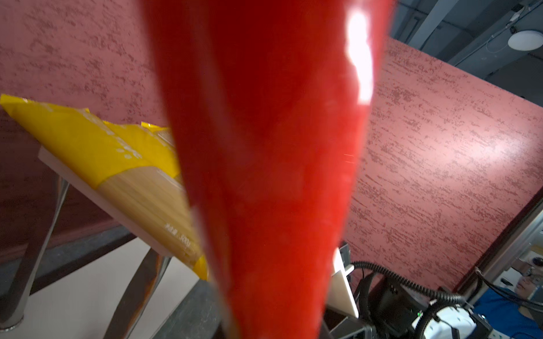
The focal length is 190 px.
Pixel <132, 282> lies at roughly 237 millimeters from the camera.
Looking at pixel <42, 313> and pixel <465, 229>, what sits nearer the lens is pixel <42, 313>.
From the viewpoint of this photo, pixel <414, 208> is 656 millimeters away.
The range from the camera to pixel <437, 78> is 616 millimeters.
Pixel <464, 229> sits 621 millimeters from the camera.
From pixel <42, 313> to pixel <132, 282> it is 240 millimeters.
